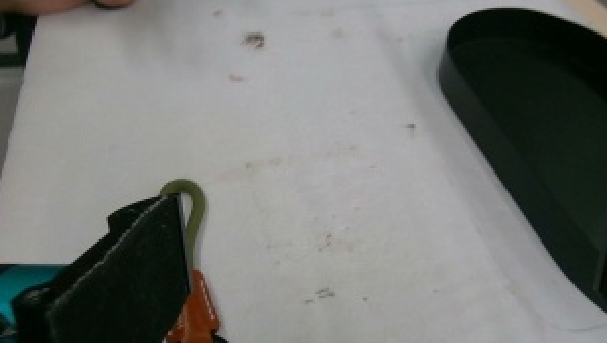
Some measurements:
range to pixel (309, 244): 0.244 metres
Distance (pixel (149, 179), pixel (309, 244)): 0.106 metres
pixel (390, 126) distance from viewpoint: 0.310 metres
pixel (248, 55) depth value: 0.362 metres
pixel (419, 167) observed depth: 0.283 metres
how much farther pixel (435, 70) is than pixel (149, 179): 0.086 metres
